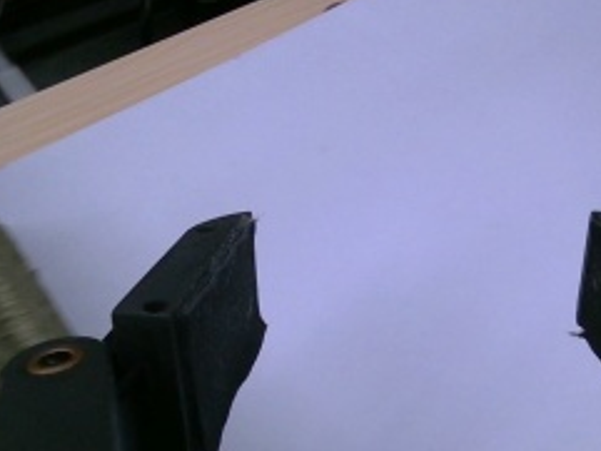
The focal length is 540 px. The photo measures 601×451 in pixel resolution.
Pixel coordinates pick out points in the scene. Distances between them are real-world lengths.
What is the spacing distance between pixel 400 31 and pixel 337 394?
35.3 cm

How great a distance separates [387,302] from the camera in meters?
0.301

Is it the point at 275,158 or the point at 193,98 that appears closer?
the point at 275,158

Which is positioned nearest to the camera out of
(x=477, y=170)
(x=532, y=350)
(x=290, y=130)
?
(x=532, y=350)

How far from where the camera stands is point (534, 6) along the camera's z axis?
509 millimetres

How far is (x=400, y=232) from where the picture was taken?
1.098ft

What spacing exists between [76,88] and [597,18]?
1.579 ft

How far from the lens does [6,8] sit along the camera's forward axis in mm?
1840

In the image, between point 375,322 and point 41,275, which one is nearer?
point 375,322

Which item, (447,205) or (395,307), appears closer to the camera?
(395,307)

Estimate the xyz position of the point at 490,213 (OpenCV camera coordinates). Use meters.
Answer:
(0.123, -0.008, 0.339)

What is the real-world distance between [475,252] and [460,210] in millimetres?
36

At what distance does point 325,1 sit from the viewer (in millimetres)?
580

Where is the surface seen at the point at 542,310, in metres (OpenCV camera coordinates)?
(0.136, 0.048, 0.287)

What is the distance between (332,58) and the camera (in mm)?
470

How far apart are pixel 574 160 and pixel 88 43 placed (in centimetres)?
163.2

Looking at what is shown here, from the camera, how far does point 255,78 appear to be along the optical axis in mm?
458

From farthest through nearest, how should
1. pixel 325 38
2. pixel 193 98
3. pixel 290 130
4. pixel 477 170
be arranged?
pixel 325 38 → pixel 193 98 → pixel 290 130 → pixel 477 170

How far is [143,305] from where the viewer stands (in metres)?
0.077

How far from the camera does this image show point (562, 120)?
0.394m

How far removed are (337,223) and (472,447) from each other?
159 millimetres

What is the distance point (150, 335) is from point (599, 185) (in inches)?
14.01

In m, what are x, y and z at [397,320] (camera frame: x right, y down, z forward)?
(0.054, 0.052, 0.293)
